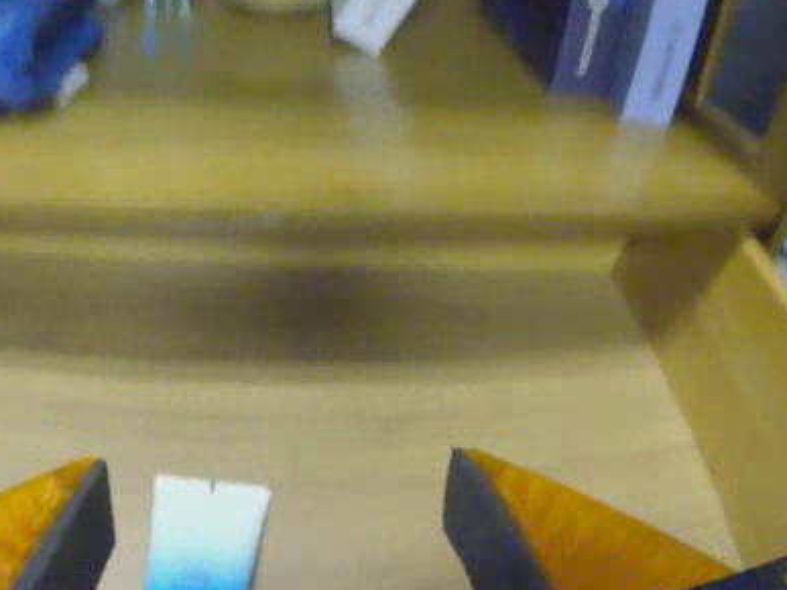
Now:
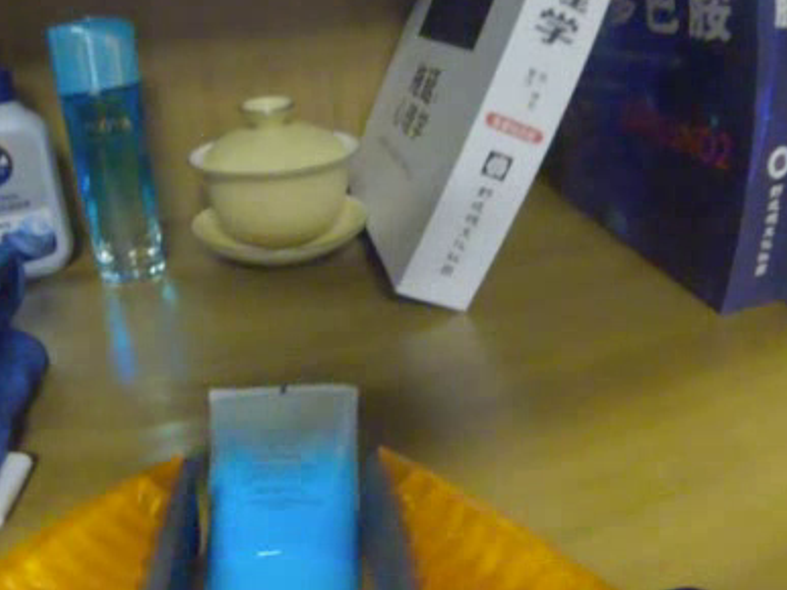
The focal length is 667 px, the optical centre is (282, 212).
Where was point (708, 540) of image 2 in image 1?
[443, 148]
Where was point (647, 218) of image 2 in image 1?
[522, 28]
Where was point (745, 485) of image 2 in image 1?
[481, 137]
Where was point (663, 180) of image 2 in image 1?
[534, 2]
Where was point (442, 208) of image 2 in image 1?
out of view
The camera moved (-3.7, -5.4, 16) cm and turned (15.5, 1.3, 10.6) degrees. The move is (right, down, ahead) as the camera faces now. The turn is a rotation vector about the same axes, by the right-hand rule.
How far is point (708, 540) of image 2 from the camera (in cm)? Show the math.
Match in image 1: (443, 148)
Lens distortion: too large to triangulate
Depth ≈ 11.1 cm
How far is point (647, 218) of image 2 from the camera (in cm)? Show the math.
Match in image 1: (522, 28)
Lens distortion: too large to triangulate
Depth ≈ 27.4 cm
